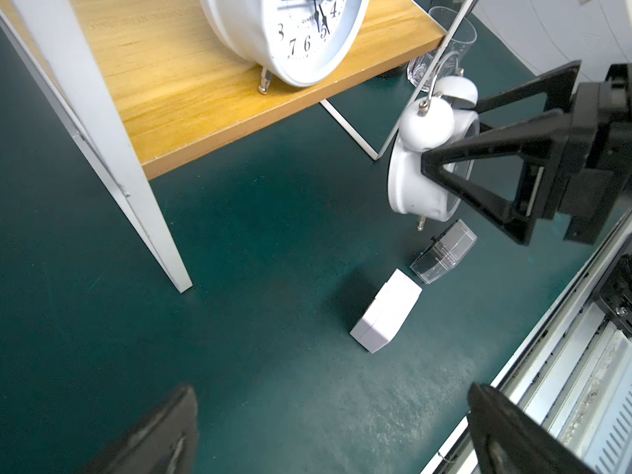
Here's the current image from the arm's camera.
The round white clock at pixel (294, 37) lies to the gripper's left.
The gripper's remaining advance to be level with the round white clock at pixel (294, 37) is 4 in.
